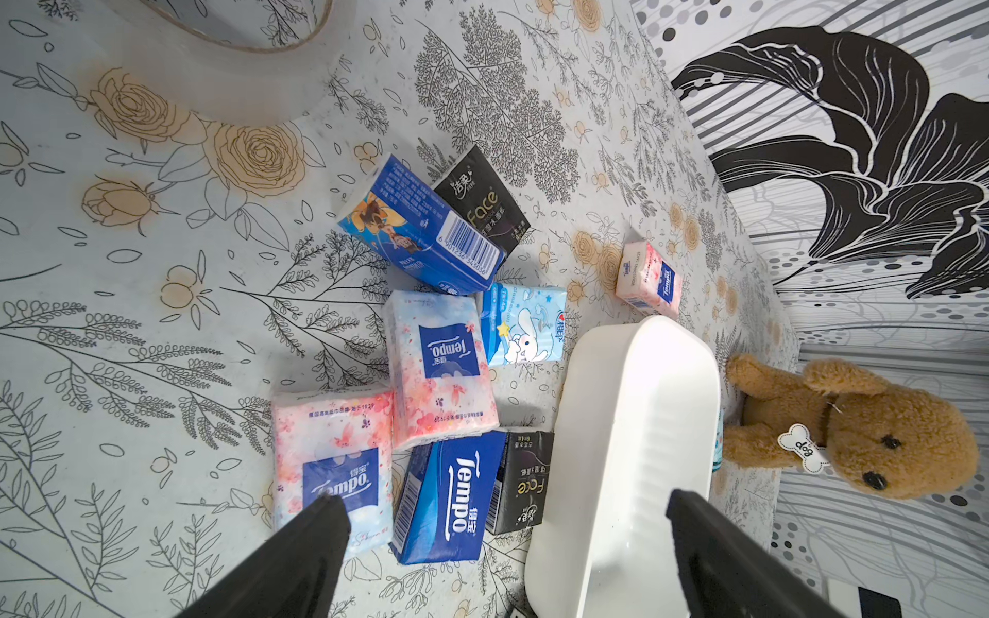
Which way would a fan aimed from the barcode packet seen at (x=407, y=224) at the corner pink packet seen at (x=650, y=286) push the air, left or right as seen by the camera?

right

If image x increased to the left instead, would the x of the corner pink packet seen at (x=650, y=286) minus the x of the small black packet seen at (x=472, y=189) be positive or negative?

negative

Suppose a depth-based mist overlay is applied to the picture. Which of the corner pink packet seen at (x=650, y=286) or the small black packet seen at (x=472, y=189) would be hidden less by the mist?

the small black packet

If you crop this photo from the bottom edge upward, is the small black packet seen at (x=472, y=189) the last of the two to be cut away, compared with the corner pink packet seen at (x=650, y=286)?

yes

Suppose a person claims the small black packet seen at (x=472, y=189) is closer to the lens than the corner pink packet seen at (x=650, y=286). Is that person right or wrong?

right

